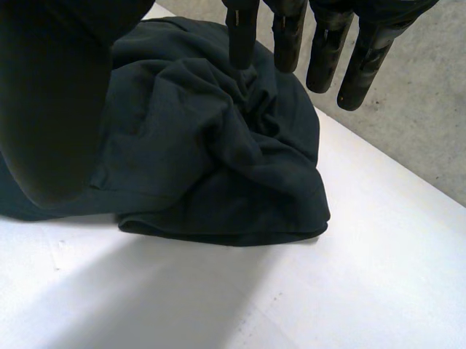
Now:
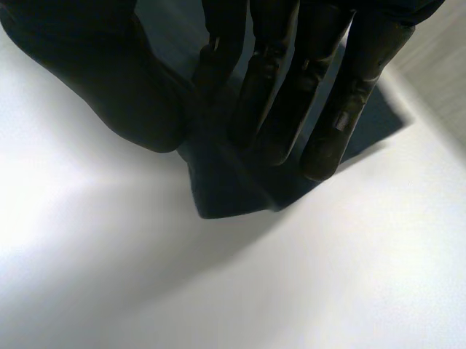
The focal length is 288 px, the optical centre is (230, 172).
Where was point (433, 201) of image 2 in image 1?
[352, 182]
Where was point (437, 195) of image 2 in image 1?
[353, 176]
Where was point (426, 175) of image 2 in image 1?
[338, 163]
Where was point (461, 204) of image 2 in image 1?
[373, 178]
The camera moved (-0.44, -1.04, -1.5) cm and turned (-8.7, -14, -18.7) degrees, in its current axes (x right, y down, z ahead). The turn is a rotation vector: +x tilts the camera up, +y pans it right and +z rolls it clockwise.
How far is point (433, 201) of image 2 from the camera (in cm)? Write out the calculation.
Match in image 1: (352, 182)
Lens distortion: small
With the camera's turn undone = (352, 182) rotated by (8.7, 14, 18.7) degrees = (440, 194)
Shift in x = 440 - 433 = 7 px, too small to triangulate
Depth: about 43.1 cm
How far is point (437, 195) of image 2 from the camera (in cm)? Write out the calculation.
Match in image 1: (353, 176)
Lens distortion: small
With the camera's turn undone = (353, 176) rotated by (8.7, 14, 18.7) degrees = (445, 188)
Shift in x = 445 - 437 = 8 px, too small to triangulate
Depth: about 44.4 cm
